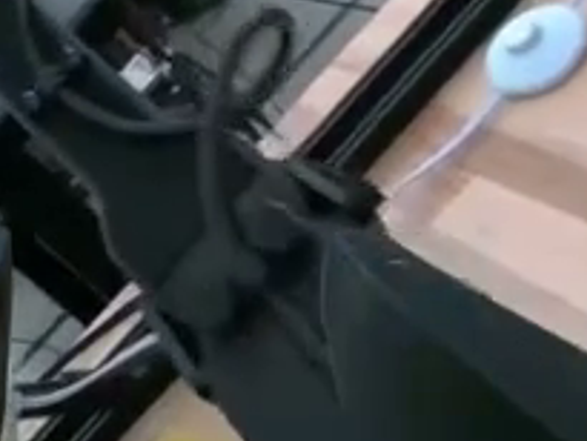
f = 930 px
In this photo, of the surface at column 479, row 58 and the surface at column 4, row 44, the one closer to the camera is the surface at column 4, row 44.
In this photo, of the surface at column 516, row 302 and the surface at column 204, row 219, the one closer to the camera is the surface at column 204, row 219.
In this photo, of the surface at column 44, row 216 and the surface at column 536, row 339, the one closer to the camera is the surface at column 536, row 339.
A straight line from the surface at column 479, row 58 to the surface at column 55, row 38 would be 0.452m long.
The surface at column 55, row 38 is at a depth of 0.344m.
